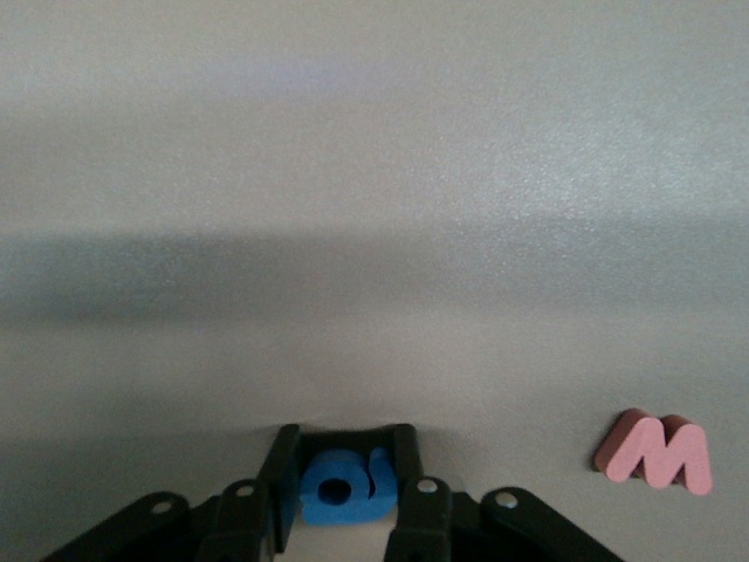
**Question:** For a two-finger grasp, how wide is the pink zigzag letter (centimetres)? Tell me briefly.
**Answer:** About 2.2 cm.

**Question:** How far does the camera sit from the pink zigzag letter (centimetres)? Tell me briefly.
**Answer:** 14.7 cm from the camera.

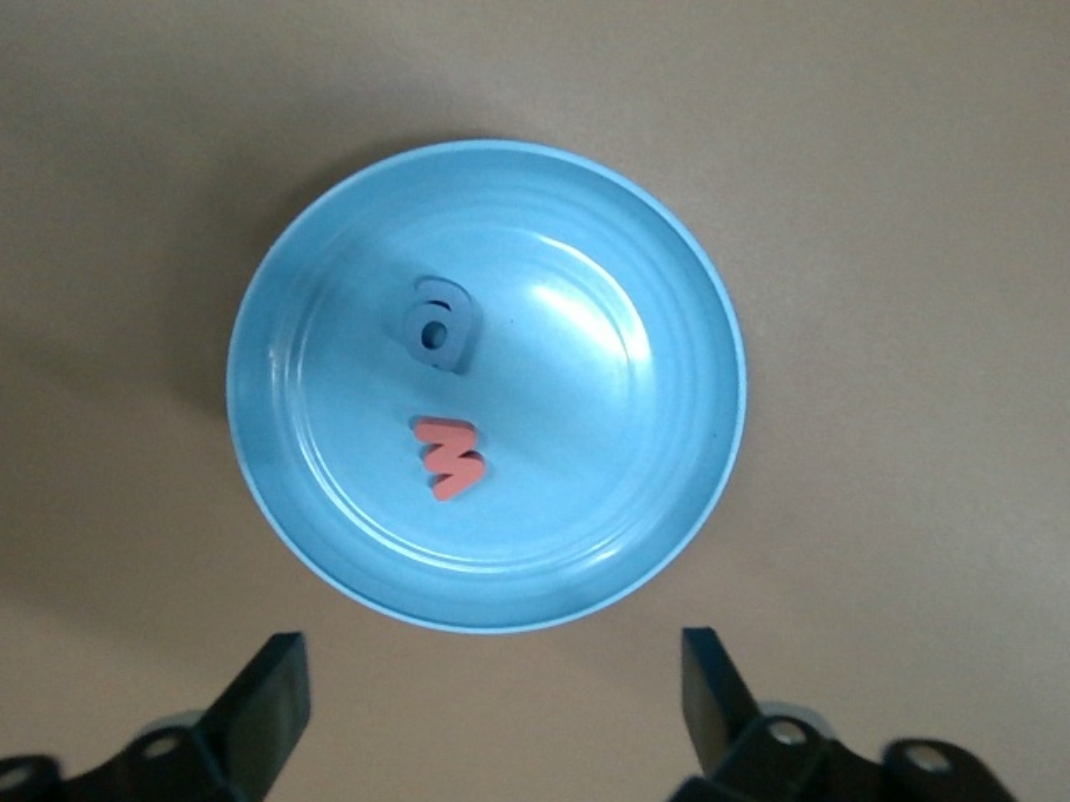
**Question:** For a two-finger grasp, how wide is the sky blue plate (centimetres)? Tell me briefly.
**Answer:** About 19.3 cm.

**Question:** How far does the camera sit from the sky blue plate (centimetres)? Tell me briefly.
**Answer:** 25.7 cm from the camera.

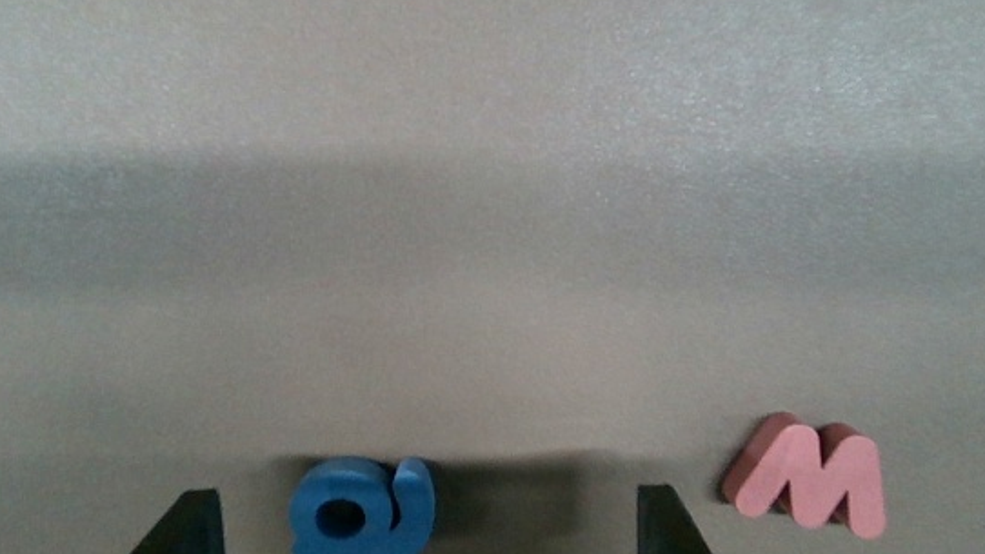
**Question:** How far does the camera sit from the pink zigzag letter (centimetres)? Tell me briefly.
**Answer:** 15.9 cm from the camera.

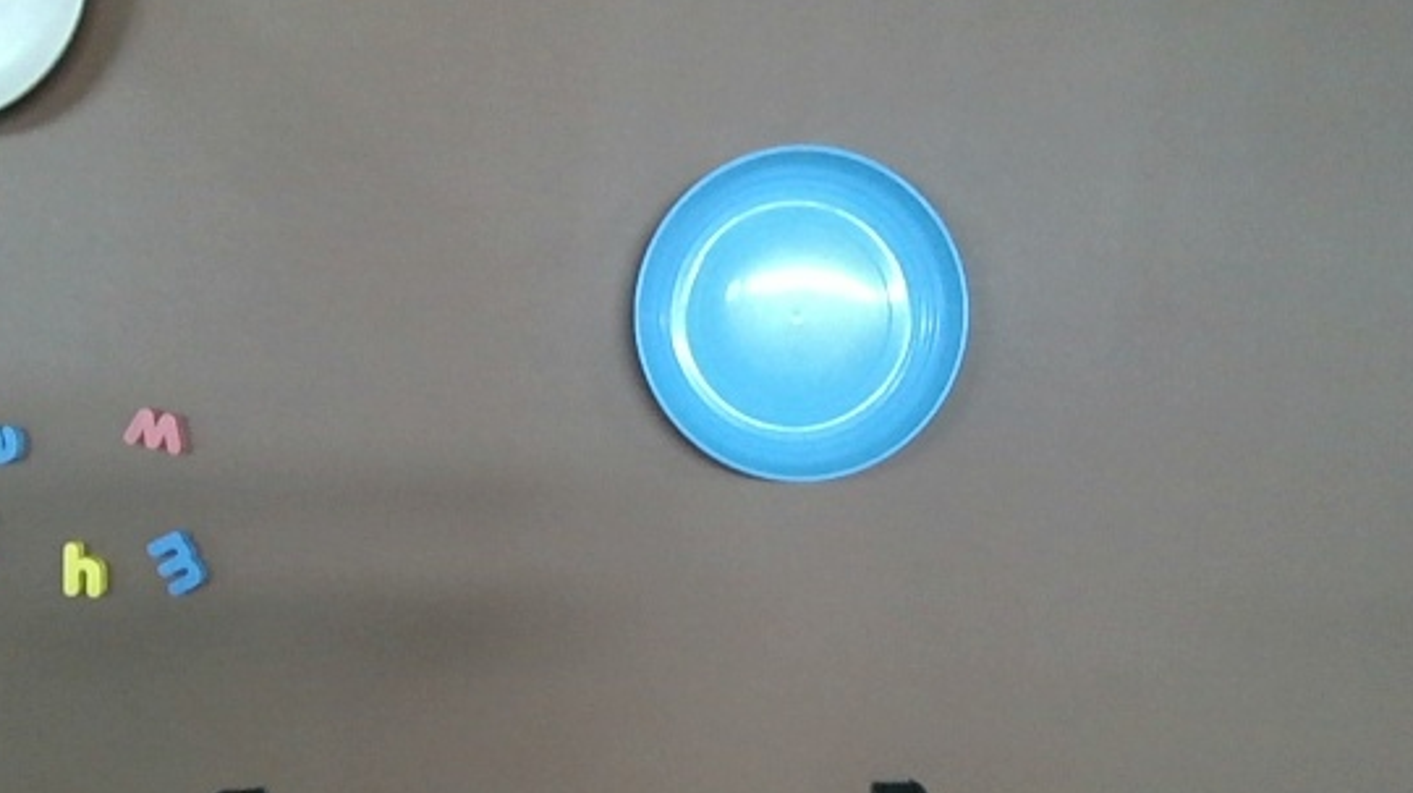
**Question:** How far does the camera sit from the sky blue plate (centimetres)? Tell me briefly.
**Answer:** 61.2 cm from the camera.

